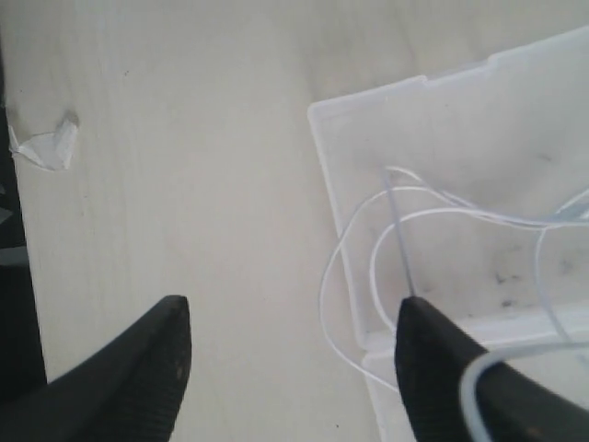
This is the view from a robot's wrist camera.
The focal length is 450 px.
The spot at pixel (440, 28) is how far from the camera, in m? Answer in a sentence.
The spot at pixel (440, 28) lies at roughly 0.180 m from the camera.
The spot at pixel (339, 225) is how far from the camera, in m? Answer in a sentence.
The spot at pixel (339, 225) lies at roughly 0.184 m from the camera.
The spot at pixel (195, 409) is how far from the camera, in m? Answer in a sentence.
The spot at pixel (195, 409) lies at roughly 0.195 m from the camera.
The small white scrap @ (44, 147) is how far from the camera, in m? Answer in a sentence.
The small white scrap @ (44, 147) lies at roughly 0.225 m from the camera.
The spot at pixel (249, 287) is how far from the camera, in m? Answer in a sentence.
The spot at pixel (249, 287) lies at roughly 0.193 m from the camera.
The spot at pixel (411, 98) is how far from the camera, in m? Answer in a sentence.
The spot at pixel (411, 98) lies at roughly 0.180 m from the camera.
